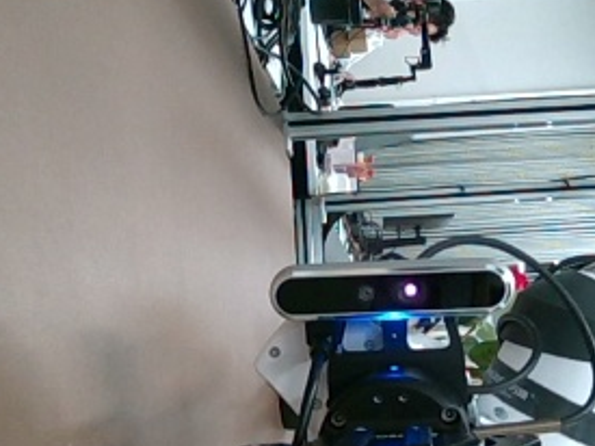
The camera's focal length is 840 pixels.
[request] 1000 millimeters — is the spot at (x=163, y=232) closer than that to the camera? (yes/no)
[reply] yes
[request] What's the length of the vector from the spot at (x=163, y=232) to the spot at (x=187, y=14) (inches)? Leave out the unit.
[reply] 9
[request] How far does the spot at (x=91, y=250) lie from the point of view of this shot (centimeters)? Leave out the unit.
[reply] 50
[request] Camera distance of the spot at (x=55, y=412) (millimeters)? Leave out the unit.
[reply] 426
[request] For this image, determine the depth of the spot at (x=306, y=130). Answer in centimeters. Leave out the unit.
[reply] 145
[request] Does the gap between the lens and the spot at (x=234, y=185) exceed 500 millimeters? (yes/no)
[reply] yes
